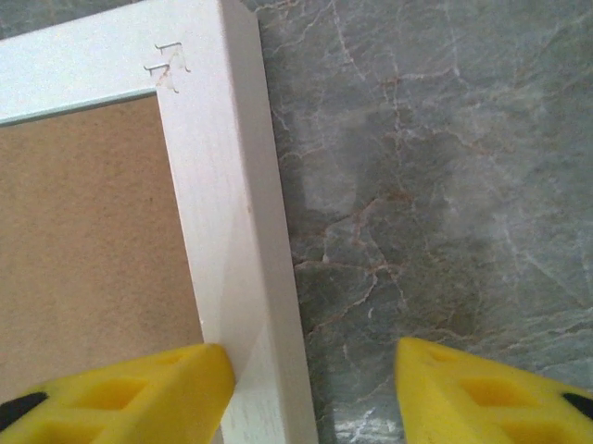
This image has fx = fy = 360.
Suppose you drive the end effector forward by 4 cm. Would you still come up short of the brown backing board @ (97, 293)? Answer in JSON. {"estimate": false}
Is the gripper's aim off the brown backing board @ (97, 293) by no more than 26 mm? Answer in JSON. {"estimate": false}
